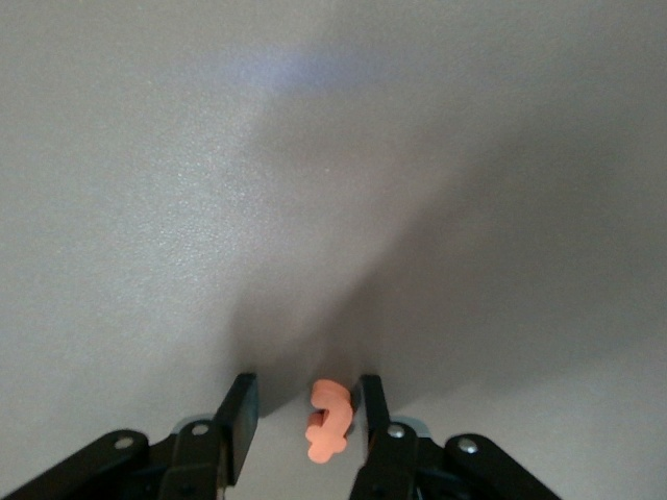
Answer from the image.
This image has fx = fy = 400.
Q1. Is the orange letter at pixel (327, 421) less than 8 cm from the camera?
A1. No.

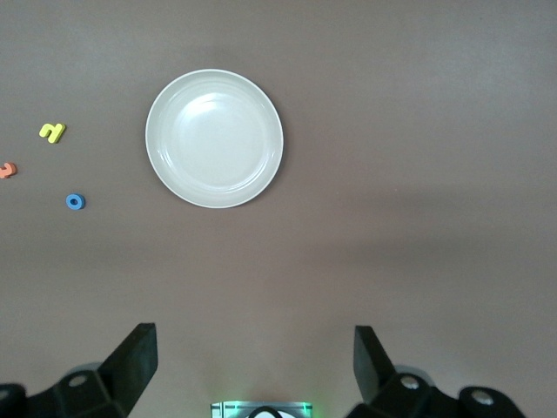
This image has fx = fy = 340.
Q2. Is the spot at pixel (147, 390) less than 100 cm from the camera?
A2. Yes.

